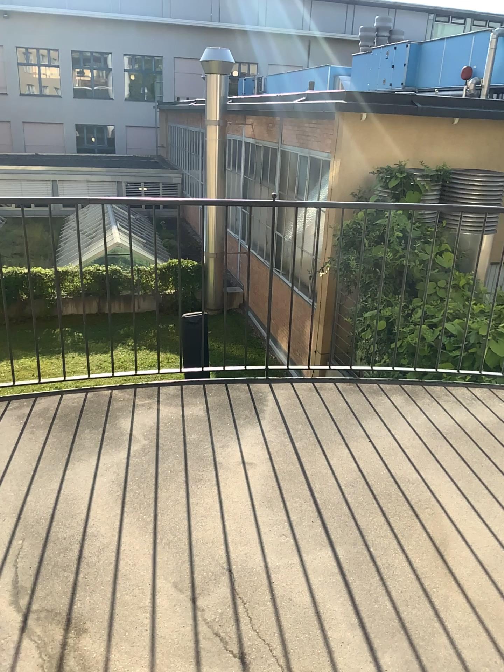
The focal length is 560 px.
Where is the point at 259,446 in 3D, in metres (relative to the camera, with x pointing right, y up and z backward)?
(0.03, -0.52, -2.62)

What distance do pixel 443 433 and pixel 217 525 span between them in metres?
1.28

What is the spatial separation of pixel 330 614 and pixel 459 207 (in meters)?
2.23

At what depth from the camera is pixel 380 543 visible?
2053 millimetres

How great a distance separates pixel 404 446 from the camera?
2.64 metres

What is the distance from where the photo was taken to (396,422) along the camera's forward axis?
286 cm

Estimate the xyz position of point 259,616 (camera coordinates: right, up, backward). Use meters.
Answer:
(0.02, -0.87, -1.72)

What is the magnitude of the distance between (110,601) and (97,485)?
0.59 metres

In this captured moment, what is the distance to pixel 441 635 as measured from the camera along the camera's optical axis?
1690 mm

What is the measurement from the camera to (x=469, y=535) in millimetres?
2107

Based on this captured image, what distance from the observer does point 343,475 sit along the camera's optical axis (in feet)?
7.95

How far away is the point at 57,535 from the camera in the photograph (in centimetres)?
201

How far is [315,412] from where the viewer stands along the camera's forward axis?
2.95 m

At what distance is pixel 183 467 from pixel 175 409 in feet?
1.72

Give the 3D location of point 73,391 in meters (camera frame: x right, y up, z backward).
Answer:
(-0.97, -0.31, -3.02)

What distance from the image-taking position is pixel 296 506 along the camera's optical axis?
2.22 metres

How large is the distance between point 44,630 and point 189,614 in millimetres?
423

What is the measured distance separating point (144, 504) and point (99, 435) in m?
0.56
